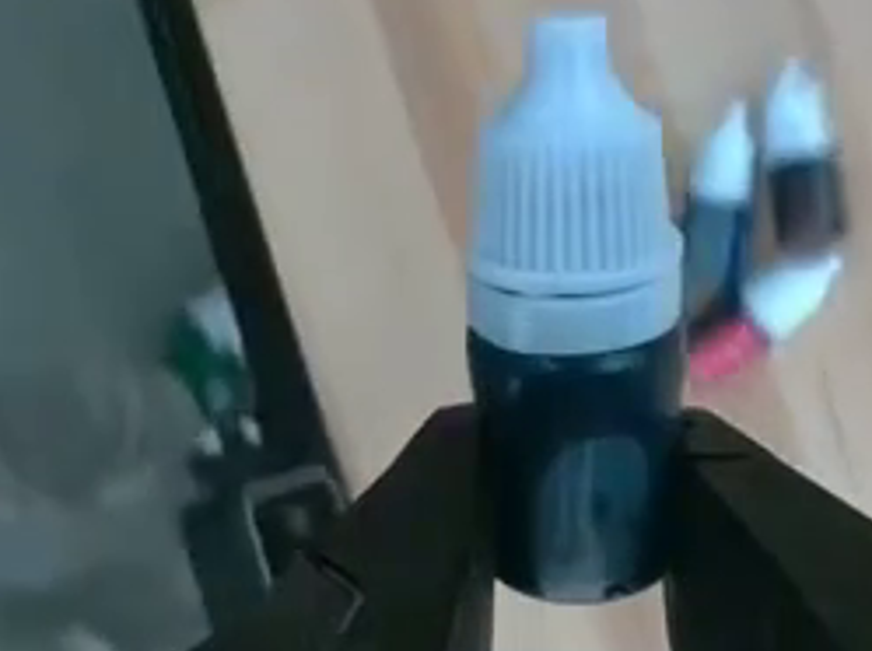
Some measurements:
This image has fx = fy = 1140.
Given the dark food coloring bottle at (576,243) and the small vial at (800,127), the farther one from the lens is the small vial.
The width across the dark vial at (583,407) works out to 1.5cm.
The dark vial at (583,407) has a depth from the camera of 8.8cm.
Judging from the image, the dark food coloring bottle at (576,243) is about 4.7cm long.
